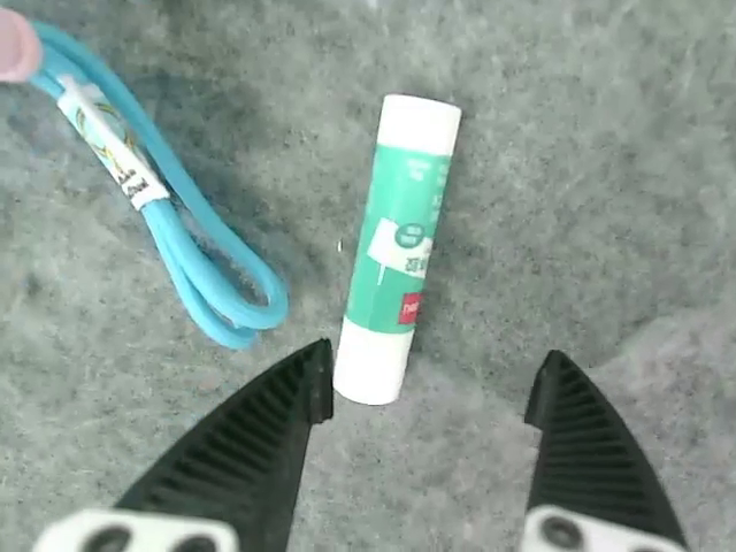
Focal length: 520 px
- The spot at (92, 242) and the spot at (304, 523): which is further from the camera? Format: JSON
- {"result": "spot at (304, 523)"}
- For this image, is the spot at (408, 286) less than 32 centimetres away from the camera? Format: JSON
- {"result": true}
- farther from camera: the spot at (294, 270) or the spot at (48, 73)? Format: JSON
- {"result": "spot at (294, 270)"}
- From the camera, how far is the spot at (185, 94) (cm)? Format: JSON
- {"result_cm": 14.1}
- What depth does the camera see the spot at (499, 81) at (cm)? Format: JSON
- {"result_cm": 14.1}
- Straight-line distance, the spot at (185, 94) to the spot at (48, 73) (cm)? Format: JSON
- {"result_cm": 3.2}
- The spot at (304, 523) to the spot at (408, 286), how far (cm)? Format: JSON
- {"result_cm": 9.6}
